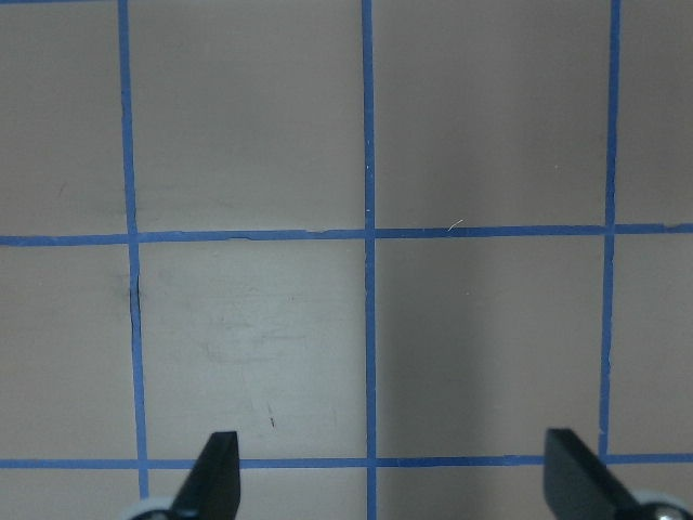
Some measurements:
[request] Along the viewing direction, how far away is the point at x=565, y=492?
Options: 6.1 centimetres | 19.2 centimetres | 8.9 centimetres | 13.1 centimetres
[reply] 13.1 centimetres
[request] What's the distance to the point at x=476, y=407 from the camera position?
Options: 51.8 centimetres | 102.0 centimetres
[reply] 51.8 centimetres
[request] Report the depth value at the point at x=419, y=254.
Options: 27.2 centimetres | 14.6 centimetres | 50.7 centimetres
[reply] 50.7 centimetres
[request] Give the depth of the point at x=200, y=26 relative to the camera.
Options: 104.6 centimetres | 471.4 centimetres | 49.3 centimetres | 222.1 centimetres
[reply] 49.3 centimetres
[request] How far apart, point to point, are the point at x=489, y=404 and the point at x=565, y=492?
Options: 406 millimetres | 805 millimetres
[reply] 406 millimetres
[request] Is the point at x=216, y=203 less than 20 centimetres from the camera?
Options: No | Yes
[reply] No
